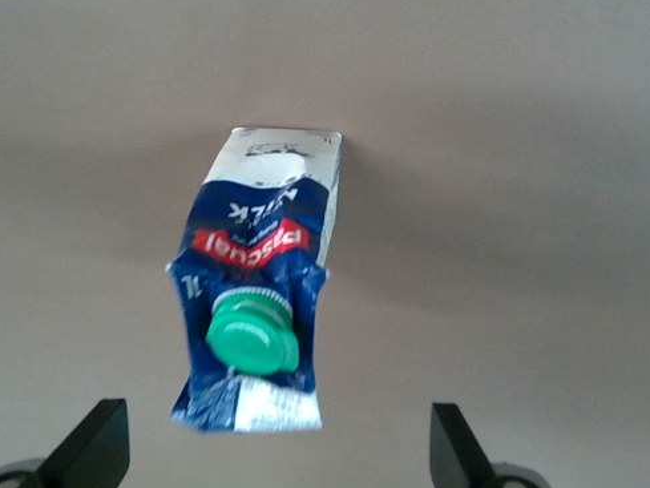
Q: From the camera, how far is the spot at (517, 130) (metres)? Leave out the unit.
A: 0.346
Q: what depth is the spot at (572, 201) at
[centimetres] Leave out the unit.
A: 36.8
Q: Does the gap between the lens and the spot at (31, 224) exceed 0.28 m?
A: yep
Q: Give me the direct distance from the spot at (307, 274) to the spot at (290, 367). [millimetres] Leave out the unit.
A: 36
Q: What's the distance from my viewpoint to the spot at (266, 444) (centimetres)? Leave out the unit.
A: 49.5
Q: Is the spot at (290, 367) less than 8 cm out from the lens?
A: nope
